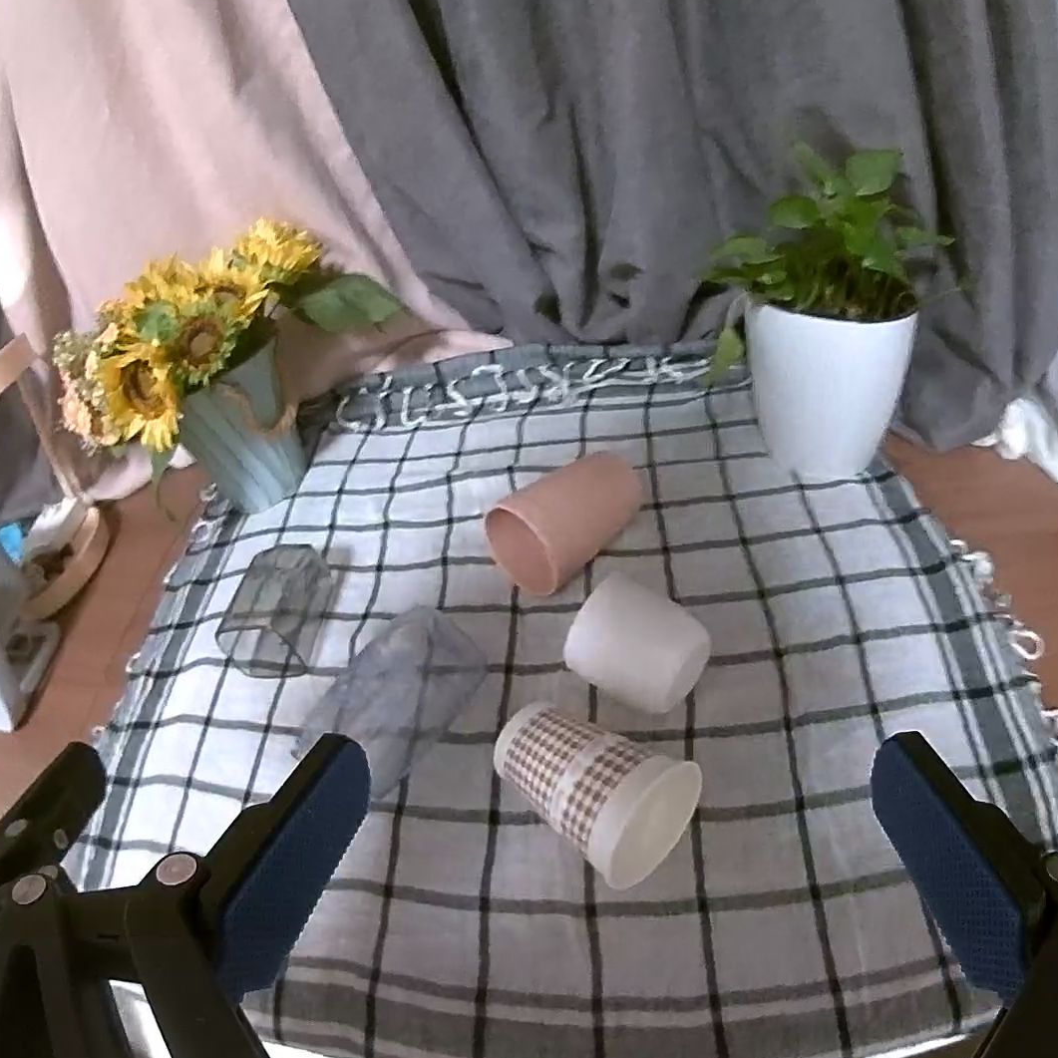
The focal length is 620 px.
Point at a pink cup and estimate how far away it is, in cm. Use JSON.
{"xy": [546, 530], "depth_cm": 39.6}
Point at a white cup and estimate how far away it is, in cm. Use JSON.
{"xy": [635, 643], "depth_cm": 33.5}
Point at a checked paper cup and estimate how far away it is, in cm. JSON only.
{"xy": [618, 801], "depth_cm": 25.8}
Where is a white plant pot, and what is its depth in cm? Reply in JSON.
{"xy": [829, 378], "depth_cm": 42.4}
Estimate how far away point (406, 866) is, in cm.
30.2
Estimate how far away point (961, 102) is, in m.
0.309
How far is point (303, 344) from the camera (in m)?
0.564
